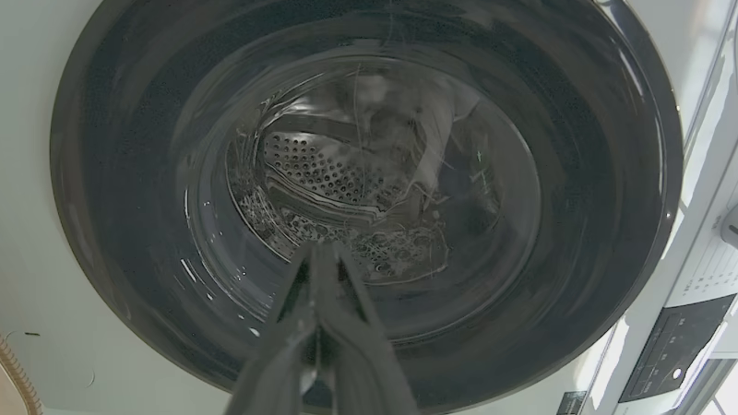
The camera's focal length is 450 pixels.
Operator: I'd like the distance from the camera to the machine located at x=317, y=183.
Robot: Approximately 0.431 m
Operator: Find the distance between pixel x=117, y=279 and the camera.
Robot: Approximately 0.400 m
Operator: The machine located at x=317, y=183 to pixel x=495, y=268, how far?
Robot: Approximately 0.186 m
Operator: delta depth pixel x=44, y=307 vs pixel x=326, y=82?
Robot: Approximately 0.092 m
